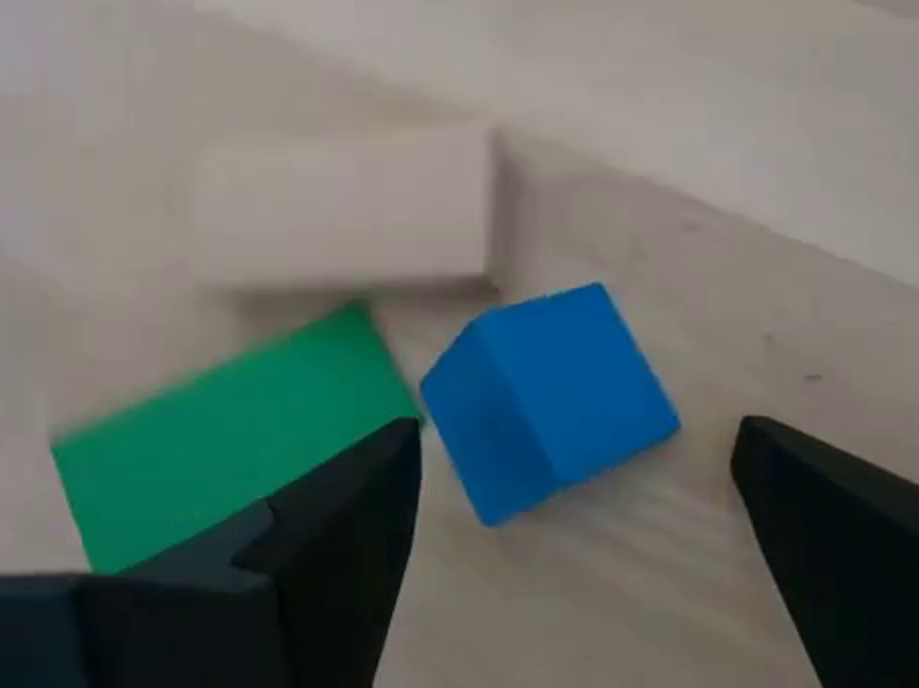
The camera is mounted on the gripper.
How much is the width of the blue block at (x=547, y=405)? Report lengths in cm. Approx. 3.6 cm
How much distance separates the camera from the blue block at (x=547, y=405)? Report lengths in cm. Approx. 10.0 cm
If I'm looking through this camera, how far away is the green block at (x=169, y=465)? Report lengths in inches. Approx. 4.3 in
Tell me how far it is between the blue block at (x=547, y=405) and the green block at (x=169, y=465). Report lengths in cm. Approx. 6.6 cm
